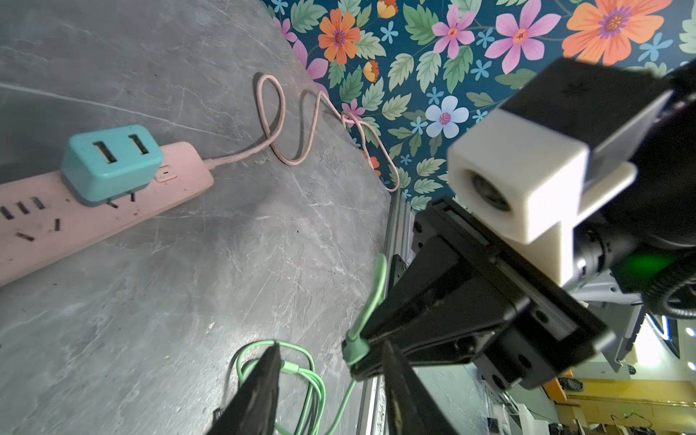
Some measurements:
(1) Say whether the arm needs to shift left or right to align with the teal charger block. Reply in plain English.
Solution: I'm going with left.
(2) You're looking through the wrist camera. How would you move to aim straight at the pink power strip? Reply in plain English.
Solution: That's 16.9cm left and 2.0cm up.
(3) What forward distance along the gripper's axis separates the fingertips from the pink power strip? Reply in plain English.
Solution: 6.4cm along the approach axis.
